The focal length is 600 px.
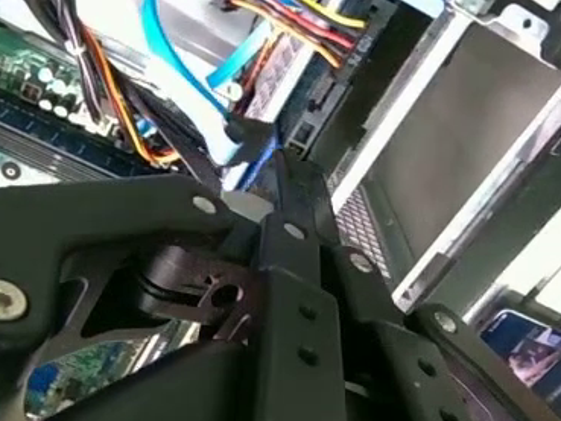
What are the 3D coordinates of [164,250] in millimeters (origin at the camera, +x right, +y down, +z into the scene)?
(-21, 7, 107)

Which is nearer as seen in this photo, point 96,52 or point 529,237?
point 529,237

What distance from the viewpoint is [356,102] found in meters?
0.22

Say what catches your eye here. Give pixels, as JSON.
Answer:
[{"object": "blue data cable", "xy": [152, 18]}]

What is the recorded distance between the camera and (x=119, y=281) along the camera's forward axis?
0.10 metres

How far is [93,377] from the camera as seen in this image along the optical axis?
450 millimetres

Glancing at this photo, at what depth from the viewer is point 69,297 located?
93mm

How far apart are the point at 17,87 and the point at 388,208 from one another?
0.22 metres

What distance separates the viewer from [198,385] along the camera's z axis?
79mm

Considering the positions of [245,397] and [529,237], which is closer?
[245,397]

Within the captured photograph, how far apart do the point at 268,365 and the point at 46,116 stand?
30.8cm

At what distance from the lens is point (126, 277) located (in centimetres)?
10.6

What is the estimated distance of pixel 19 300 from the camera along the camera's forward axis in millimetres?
70

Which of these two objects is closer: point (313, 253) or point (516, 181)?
point (313, 253)

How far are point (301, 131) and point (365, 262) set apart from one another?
0.10 meters

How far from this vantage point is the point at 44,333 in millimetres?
69

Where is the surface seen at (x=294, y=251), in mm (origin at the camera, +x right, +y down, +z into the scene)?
(3, 8, 118)

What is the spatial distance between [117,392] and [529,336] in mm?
443
